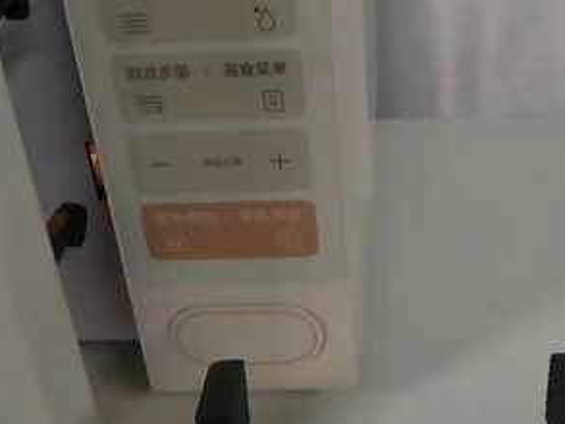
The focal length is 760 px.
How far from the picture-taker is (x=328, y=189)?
0.25 m

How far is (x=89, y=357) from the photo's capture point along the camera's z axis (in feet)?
1.13

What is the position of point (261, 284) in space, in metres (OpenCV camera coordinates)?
(-0.007, 0.025, 0.273)

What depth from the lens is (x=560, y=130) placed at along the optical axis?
48.5 cm

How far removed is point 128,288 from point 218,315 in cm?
3.3

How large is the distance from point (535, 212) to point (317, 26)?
23.4cm

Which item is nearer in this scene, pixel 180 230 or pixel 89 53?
pixel 89 53

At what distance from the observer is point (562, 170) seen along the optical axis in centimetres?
44.0

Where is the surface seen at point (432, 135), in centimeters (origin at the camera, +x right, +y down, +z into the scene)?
(9.9, -5.0, 49.3)

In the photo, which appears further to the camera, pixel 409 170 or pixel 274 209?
pixel 409 170

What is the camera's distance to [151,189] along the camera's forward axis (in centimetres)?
25.6

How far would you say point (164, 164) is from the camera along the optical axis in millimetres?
250

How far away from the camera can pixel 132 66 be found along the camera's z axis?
23.3cm

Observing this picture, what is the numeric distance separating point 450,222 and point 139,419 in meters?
0.19

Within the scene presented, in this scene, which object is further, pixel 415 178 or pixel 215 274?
pixel 415 178

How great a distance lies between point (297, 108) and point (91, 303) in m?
0.13

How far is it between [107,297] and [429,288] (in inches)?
5.84

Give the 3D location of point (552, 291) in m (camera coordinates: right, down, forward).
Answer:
(0.127, 0.038, 0.352)

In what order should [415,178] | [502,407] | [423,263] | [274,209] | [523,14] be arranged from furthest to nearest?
[523,14] → [415,178] → [423,263] → [502,407] → [274,209]

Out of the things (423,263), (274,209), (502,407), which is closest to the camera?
(274,209)

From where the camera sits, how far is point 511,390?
30.6cm

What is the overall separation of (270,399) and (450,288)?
104 mm

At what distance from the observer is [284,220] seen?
257mm
